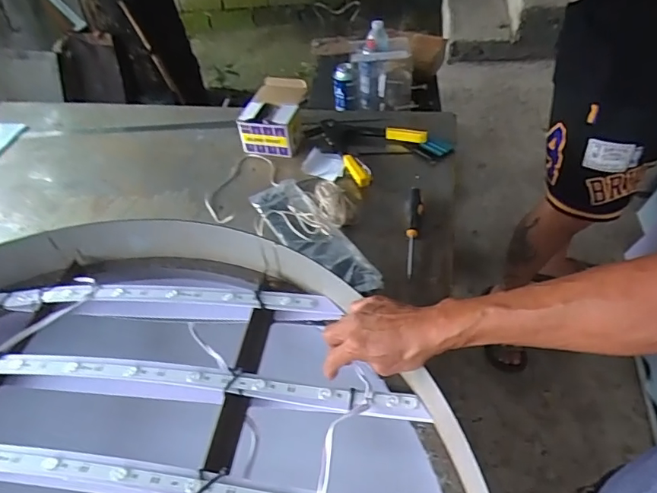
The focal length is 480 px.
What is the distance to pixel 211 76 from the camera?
2.463m

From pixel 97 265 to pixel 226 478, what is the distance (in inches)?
16.76

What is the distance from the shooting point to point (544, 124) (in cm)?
260.4

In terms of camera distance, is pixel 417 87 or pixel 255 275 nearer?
pixel 255 275

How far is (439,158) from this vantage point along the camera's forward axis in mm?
998

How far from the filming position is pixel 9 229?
955 mm

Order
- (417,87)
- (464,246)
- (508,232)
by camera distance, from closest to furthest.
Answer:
(417,87), (464,246), (508,232)

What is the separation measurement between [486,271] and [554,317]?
1.399 m

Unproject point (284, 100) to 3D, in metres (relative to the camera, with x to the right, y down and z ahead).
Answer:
(-0.101, -0.336, 1.114)

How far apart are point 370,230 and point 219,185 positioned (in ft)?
1.114

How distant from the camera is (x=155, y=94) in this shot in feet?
6.245

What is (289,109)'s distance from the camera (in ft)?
3.365

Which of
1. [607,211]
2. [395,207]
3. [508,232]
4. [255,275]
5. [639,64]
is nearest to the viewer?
[255,275]

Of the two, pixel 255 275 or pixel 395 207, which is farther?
pixel 395 207

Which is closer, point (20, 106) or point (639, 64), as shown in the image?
point (639, 64)

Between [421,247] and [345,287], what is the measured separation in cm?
27.2

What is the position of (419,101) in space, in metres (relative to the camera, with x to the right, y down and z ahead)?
(0.273, -0.435, 1.456)

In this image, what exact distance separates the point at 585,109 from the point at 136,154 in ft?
3.363

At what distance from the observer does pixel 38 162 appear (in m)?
1.116

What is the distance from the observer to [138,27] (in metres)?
1.808

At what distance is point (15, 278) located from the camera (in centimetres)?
73.7

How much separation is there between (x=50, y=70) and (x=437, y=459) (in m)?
1.865

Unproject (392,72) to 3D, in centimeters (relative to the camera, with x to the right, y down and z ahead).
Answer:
(18.5, -50.0, 139.6)
